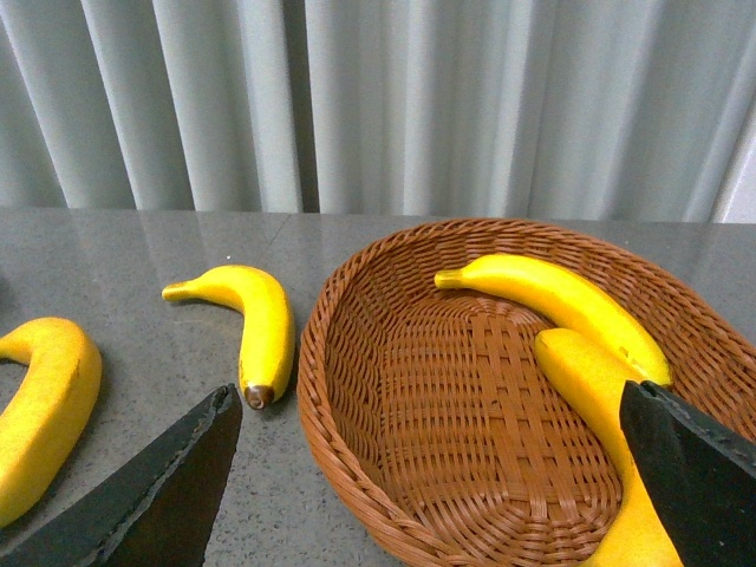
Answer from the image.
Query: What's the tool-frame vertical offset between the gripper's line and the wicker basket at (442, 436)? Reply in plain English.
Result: Moving 14.7 cm down aligns it.
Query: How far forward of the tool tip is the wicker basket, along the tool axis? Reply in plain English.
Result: Around 12.3 cm to go.
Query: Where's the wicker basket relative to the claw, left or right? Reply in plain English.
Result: I'd say right.
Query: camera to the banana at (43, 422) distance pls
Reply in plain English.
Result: Approximately 26.3 cm.
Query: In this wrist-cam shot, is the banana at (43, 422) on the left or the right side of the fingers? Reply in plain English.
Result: Left.
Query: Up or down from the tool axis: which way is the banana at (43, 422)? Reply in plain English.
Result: It's down in the gripper's frame.
